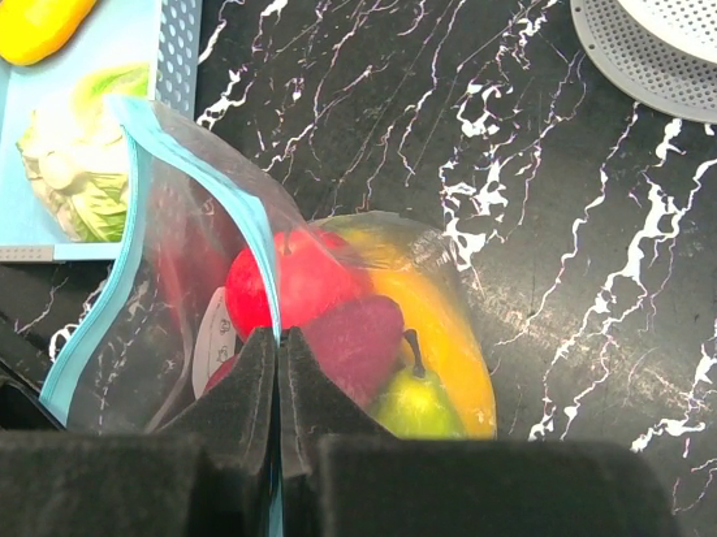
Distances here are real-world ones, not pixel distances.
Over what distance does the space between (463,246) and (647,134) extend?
0.447 ft

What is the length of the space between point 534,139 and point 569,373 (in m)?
0.16

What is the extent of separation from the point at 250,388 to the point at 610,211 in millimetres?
344

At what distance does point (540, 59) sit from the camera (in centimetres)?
41.0

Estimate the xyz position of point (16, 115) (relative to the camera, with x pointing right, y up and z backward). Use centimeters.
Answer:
(-30.8, 13.9, -47.0)

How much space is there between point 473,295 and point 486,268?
0.02 metres

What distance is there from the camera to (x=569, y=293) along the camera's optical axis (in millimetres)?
381

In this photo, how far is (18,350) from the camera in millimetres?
438

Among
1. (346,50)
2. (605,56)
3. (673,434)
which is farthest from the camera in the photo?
(346,50)

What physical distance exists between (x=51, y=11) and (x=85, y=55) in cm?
4.3

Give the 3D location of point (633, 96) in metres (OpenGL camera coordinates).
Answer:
(0.179, 0.113, -0.395)

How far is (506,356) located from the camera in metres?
0.38

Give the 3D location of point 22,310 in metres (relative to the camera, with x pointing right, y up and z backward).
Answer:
(-0.283, -0.035, -0.442)

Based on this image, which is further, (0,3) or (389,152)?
(0,3)

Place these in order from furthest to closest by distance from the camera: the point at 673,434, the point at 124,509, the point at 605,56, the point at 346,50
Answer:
the point at 346,50 → the point at 605,56 → the point at 673,434 → the point at 124,509

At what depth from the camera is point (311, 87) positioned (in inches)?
17.11

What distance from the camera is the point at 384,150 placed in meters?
0.42

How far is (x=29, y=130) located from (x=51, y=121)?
0.03 meters

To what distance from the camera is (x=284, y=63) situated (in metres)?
0.44

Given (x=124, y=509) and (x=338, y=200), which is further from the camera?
(x=338, y=200)

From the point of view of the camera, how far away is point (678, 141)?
388mm

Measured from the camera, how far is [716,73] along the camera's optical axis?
14.33 inches
